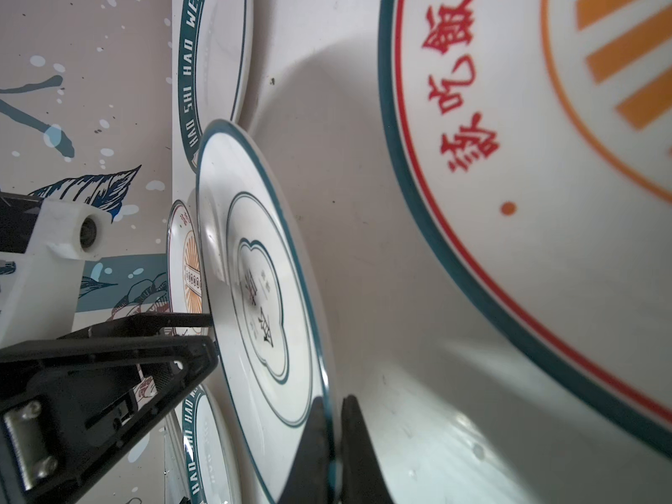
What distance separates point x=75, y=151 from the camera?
Somewhere near 41.4 centimeters.

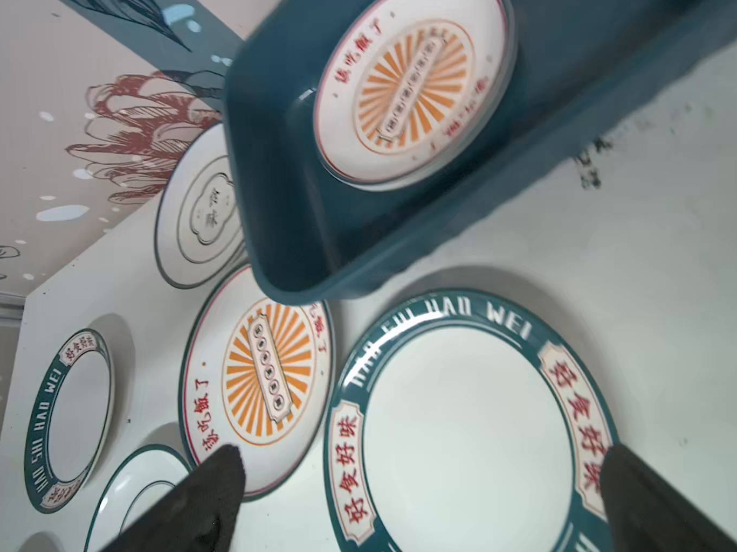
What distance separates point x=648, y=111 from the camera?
Somewhere near 19.0 centimeters.

